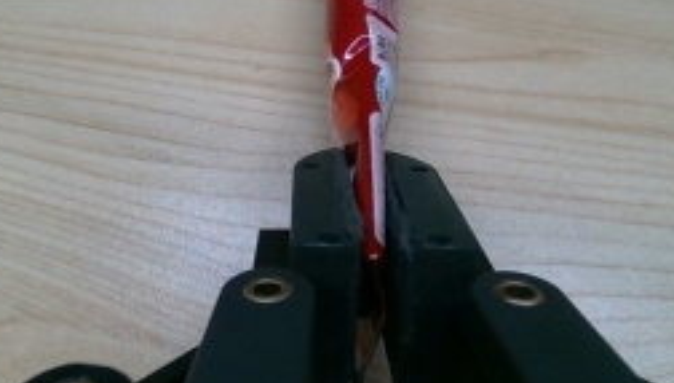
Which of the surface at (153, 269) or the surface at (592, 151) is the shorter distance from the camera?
surface at (153, 269)

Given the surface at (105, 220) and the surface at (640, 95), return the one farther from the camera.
surface at (640, 95)

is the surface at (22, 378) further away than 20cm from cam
no

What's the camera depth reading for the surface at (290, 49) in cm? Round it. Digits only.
15

